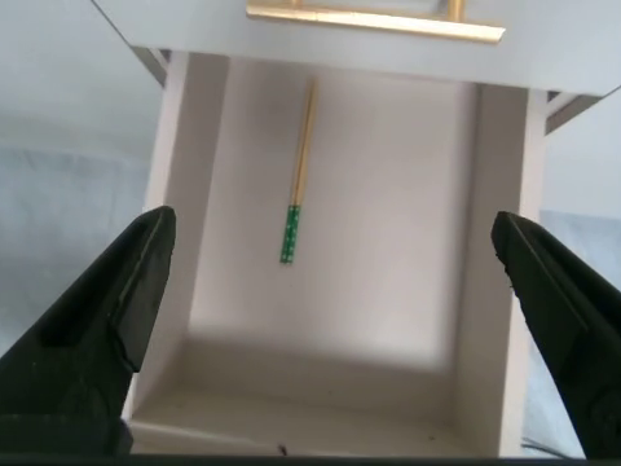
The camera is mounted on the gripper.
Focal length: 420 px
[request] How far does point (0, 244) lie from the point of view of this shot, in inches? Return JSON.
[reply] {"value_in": 35.1}
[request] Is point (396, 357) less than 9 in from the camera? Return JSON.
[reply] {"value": false}
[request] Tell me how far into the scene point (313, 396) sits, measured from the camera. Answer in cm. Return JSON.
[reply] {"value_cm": 49.2}
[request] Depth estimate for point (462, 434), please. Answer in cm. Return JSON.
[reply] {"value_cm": 44.5}
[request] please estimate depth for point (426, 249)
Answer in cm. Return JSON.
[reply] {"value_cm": 49.0}
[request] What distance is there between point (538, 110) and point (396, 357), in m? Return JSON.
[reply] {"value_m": 0.297}
